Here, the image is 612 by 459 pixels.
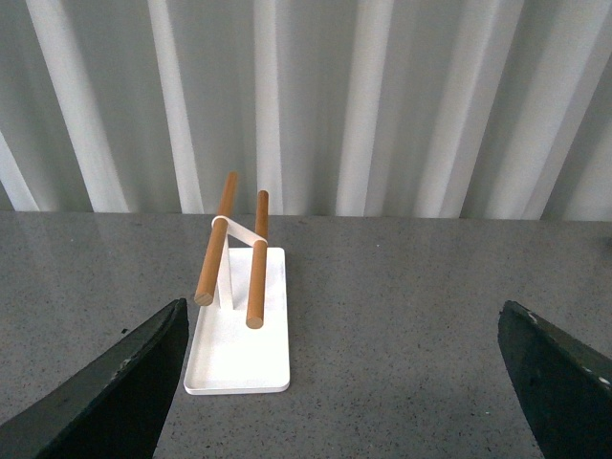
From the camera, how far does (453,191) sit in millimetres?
703

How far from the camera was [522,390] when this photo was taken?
0.090 meters

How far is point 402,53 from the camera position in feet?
1.849

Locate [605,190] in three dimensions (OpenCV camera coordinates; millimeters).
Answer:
(575, -85, 725)

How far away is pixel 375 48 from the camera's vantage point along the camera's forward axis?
0.545 m

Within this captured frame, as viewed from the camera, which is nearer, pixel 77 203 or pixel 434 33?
pixel 434 33

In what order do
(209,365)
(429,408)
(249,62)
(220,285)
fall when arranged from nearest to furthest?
(429,408)
(209,365)
(220,285)
(249,62)

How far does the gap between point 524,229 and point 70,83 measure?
31.34 inches

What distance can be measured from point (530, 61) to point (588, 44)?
74 millimetres

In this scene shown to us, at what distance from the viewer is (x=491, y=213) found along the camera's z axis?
0.748 metres

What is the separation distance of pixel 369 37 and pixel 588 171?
50.5 cm

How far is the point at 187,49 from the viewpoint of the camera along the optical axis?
1.773 feet

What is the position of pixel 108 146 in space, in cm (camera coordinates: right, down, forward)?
(-32.3, -14.5, 62.1)

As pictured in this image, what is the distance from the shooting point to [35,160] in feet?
2.110

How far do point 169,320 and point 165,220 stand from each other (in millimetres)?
629

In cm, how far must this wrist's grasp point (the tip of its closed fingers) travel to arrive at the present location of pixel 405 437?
31.7

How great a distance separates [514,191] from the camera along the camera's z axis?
70.6 cm

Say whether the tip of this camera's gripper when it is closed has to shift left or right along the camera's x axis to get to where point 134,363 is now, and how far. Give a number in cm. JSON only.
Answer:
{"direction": "left", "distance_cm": 4.2}

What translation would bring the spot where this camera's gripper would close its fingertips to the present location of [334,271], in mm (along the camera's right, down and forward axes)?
(34, 32, 469)

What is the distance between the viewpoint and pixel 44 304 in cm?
48.4

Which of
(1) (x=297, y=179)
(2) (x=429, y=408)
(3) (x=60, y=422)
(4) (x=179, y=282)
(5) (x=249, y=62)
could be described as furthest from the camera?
(1) (x=297, y=179)

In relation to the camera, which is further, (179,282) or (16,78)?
(16,78)

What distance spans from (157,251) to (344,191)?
335mm

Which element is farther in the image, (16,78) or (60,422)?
(16,78)

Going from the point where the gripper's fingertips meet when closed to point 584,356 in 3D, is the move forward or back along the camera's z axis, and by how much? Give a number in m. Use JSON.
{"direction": "back", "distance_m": 0.025}

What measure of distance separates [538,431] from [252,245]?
358 millimetres

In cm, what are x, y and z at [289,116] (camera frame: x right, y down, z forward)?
(-2.6, -18.8, 60.3)
